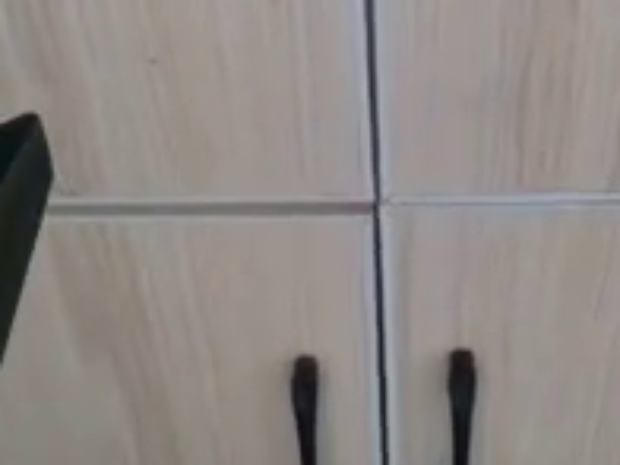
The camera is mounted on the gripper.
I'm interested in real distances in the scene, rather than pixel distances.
> Kindly provide the distance between pixel (612, 336) and pixel (539, 305). A rough figure will do.
4 centimetres.
> Checking: how far is pixel (270, 223) from my camera right now? A rough figure will do.
45 centimetres.
> Please determine how far apart pixel (533, 283) and pixel (368, 219) are. A rough figure will do.
8 centimetres.
> Work out whether pixel (612, 336) or pixel (289, 99) is the more distant one.
Pixel (612, 336).
> Along the viewing direction, how far away is pixel (368, 219)? A rough figure will do.
45 centimetres.
> What's the range from the camera to pixel (539, 305)? A rough figure will do.
46 centimetres.
> For pixel (533, 283) and pixel (254, 45), whose distance to the camera is larger?
Pixel (533, 283).
